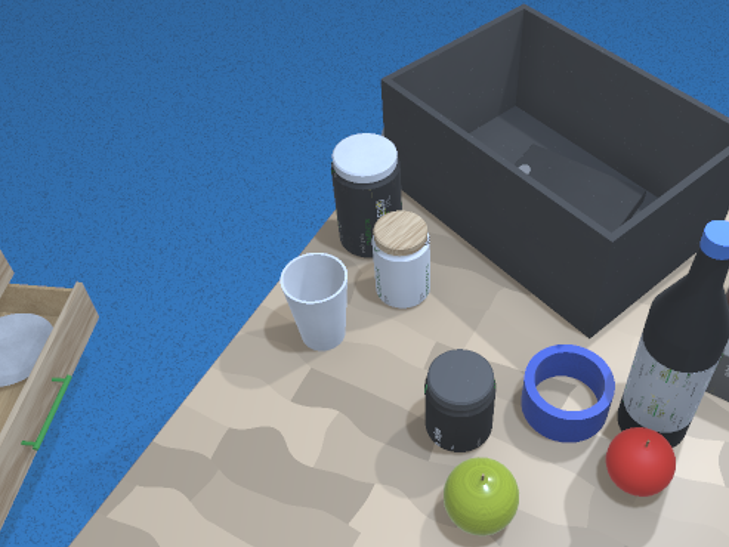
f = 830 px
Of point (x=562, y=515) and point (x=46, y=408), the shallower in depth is point (x=562, y=515).
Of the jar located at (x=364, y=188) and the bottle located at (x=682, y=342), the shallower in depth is the bottle.
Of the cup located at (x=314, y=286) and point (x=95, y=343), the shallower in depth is the cup located at (x=314, y=286).
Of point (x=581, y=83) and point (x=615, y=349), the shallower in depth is point (x=615, y=349).
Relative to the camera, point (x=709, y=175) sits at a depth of 91 centimetres.
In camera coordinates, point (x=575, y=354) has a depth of 90 centimetres.
